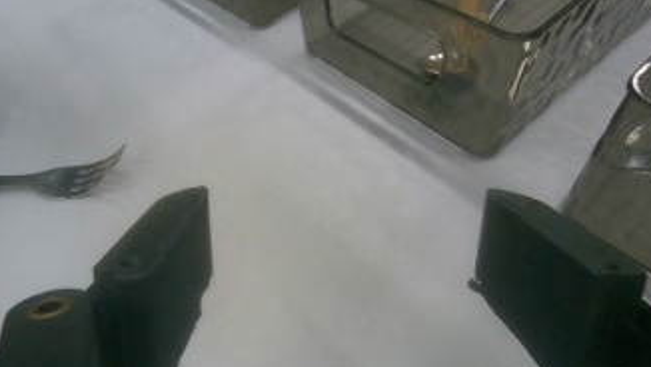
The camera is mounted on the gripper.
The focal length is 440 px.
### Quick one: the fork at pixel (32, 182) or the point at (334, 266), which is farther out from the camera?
The fork at pixel (32, 182)

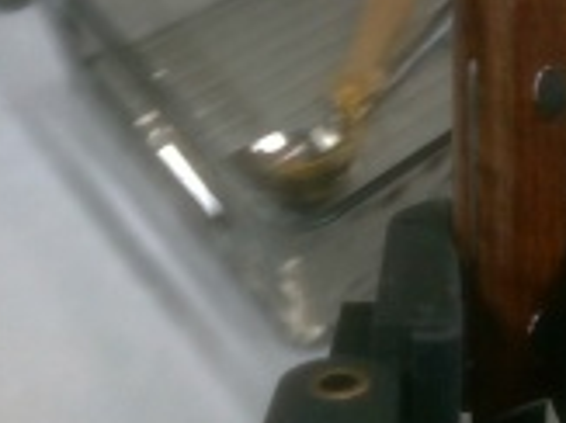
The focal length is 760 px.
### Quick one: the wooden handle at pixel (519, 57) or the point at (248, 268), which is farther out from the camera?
The point at (248, 268)

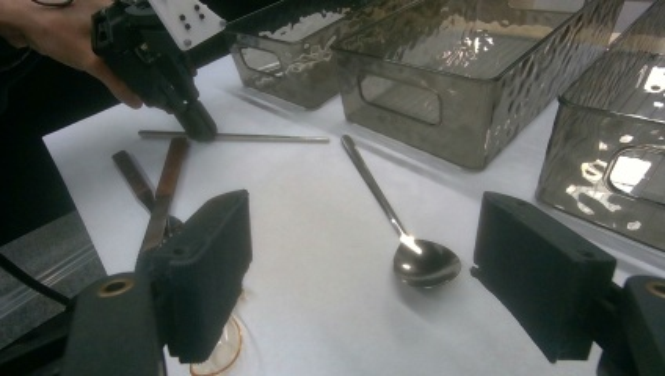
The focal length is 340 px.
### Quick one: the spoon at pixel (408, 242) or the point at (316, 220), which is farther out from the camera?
The point at (316, 220)

